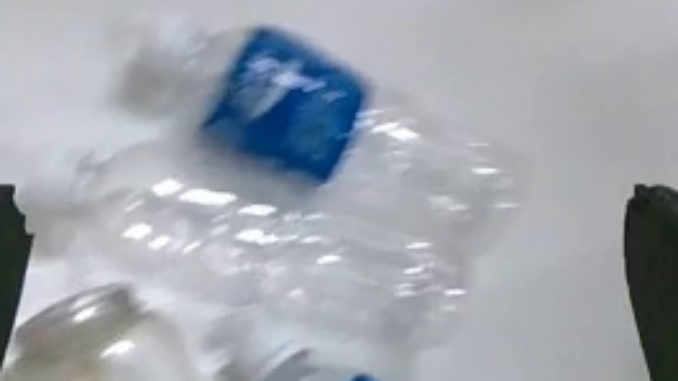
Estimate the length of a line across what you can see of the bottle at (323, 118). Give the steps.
Actual size ≈ 6.3 cm
Edge pixels: (290, 179), (350, 69)
Size in the image = √((350 − 290)² + (179 − 69)²) = 125 px
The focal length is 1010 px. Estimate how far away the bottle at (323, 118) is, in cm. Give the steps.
Depth = focal length × actual size / size in the image = 1010 × 6.3 / 125 = 50.9 cm
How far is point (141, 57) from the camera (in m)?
0.532
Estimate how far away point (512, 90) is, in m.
0.625
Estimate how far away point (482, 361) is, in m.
0.527
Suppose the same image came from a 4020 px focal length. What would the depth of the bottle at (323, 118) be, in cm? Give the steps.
Depth = focal length × actual size / size in the image = 4020 × 6.3 / 125 = 202.6 cm
